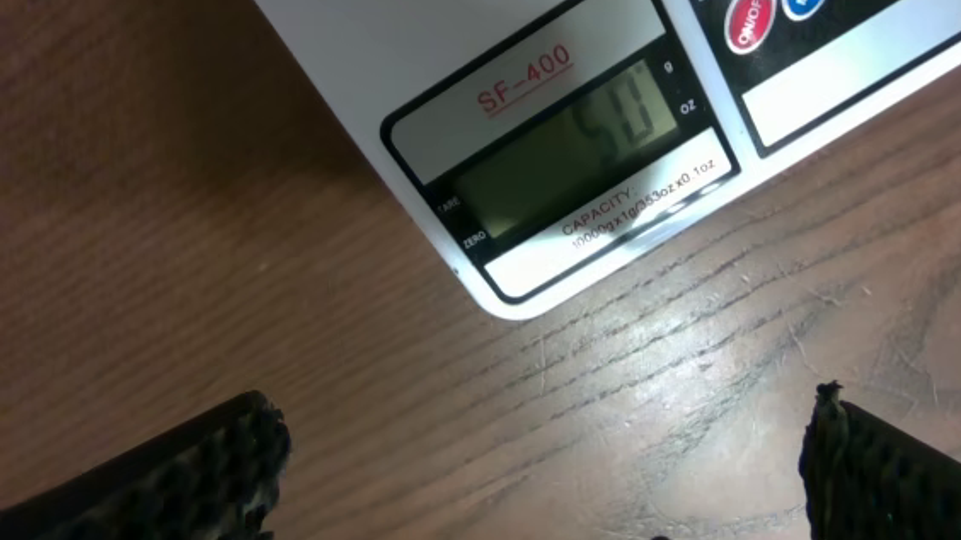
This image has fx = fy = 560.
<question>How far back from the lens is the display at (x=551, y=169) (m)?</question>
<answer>0.131</answer>
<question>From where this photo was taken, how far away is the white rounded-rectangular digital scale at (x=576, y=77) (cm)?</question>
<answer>12.4</answer>
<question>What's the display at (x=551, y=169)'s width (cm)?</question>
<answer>2.1</answer>
